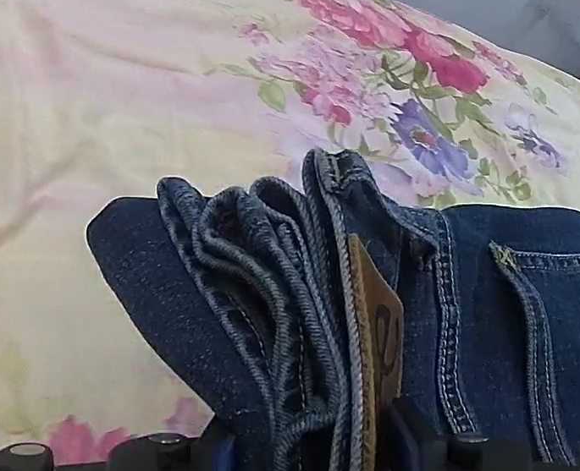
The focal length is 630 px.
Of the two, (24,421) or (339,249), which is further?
(24,421)

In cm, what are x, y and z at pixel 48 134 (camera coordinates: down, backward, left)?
(-6.6, -38.4, 15.6)

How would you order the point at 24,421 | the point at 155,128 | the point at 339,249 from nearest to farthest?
1. the point at 339,249
2. the point at 24,421
3. the point at 155,128

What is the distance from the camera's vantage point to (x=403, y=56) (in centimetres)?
67.3

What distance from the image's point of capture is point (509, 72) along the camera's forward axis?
83.5cm

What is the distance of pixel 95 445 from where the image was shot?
278mm

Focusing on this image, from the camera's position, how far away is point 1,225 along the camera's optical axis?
0.328 metres

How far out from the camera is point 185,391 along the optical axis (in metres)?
0.321

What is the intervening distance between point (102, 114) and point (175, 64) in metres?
0.098

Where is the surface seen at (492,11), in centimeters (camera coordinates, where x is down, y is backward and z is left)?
(-83.2, -213.6, -73.4)

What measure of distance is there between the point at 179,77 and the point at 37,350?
10.36 inches

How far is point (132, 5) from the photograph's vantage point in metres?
0.515

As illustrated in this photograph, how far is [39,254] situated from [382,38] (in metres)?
0.495

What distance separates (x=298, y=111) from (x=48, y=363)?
1.031 feet

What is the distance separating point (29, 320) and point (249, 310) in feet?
0.637

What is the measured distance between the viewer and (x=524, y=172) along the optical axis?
0.664 meters

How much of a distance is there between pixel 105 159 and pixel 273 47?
9.53 inches

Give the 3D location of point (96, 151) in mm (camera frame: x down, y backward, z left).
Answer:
(-55, -396, 126)

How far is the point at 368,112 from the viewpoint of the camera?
573 mm

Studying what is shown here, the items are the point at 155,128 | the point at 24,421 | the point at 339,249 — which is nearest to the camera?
the point at 339,249

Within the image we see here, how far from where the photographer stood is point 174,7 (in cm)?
54.4
